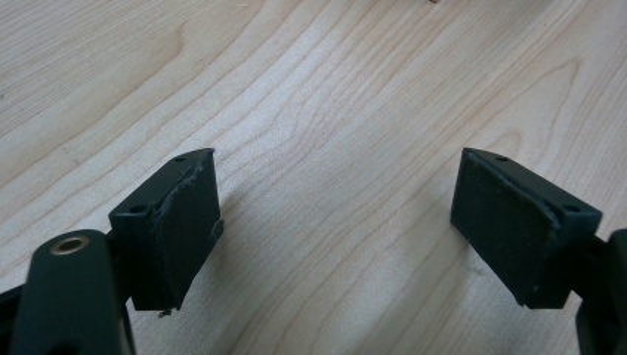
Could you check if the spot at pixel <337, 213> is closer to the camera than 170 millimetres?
yes

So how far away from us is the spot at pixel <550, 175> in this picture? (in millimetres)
109

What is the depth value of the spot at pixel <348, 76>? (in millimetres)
126

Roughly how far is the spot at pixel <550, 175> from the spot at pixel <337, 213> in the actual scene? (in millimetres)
74

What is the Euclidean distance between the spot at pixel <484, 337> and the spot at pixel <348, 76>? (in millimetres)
98

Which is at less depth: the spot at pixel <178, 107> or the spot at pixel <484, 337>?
spot at pixel <484, 337>

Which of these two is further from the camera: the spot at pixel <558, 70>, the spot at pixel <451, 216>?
spot at pixel <558, 70>

